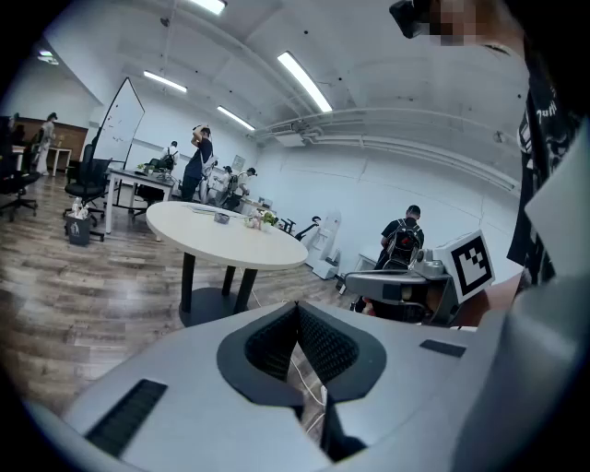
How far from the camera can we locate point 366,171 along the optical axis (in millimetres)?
2784

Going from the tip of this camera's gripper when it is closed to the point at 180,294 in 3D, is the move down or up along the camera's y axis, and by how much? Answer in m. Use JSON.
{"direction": "down", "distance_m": 0.468}

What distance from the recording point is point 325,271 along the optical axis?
2627 millimetres

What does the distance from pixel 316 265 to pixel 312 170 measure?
2621 mm

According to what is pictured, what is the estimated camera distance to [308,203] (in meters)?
3.621

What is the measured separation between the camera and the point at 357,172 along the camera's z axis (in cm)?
290.9

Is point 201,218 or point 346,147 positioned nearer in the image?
point 201,218

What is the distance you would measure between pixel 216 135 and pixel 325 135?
377.4 cm

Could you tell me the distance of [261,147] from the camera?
5452mm

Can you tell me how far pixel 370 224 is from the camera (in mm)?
2625

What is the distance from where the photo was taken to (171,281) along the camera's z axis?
103.2 cm

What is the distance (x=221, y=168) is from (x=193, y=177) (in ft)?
11.378

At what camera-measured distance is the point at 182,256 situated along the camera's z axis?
150.1 cm

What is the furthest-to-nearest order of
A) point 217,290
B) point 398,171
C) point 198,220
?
point 398,171 > point 217,290 > point 198,220

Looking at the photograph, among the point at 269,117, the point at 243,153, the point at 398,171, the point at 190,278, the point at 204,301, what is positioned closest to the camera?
the point at 190,278

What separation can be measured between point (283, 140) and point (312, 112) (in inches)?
53.39

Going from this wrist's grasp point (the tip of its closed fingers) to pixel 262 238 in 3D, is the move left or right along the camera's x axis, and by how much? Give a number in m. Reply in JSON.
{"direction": "left", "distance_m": 0.202}

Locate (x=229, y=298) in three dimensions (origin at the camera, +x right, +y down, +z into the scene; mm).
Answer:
(-643, 613, 1224)

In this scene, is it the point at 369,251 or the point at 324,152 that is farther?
the point at 324,152

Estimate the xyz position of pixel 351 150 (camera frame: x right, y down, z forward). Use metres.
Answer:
(1.423, -2.135, 3.044)

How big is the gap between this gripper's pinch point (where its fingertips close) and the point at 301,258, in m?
0.614

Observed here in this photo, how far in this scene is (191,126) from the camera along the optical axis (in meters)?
3.187

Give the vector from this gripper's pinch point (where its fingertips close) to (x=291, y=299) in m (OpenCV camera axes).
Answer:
(-0.047, 0.731, 1.521)

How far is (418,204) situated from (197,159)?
12.941 feet

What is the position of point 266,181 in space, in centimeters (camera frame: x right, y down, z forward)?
(-102.7, -200.5, 487.1)

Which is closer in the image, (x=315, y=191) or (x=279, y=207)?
(x=315, y=191)

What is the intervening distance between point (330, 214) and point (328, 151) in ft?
6.230
